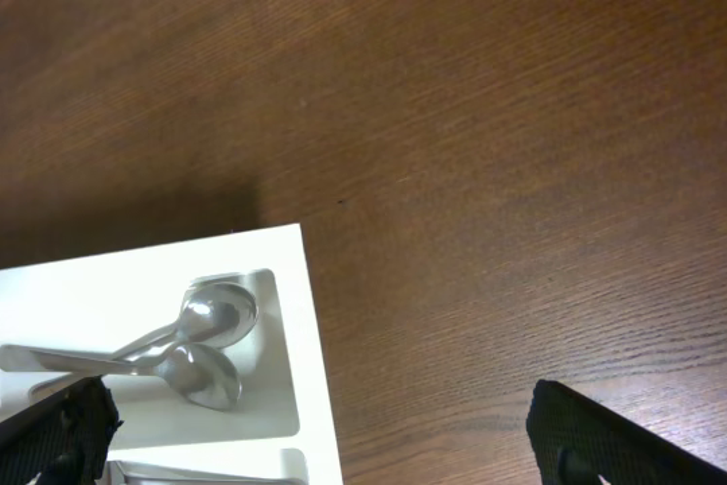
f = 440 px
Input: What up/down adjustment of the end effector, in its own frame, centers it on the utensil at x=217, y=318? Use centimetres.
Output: 8.6 cm down
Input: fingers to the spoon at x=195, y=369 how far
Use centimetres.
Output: 20.2 cm
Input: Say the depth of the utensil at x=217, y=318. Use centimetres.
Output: 27.2 cm
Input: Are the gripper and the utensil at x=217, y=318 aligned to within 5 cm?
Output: No
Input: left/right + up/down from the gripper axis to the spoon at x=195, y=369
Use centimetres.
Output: 7.7 cm left / 11.8 cm down
